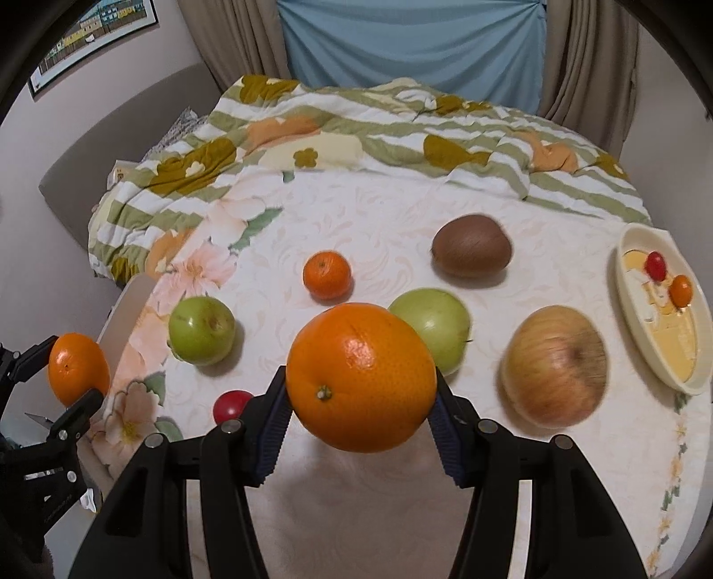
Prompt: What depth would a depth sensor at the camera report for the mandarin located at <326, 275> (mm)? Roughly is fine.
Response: 189

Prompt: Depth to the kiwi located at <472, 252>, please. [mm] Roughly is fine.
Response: 178

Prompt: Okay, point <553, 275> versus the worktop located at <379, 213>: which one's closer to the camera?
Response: point <553, 275>

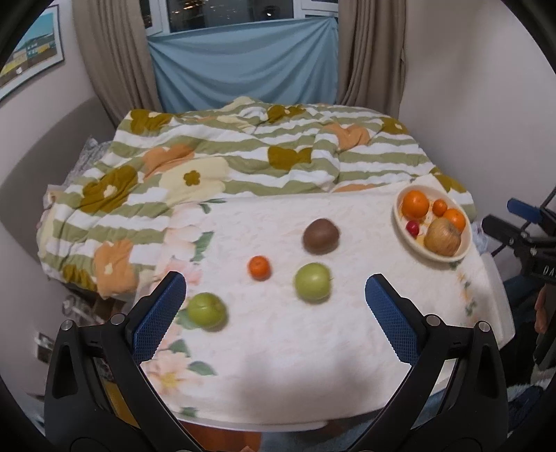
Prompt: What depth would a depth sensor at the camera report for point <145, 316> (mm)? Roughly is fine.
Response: 66

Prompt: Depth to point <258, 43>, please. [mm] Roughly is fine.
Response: 1089

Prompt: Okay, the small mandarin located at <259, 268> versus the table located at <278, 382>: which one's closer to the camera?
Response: table

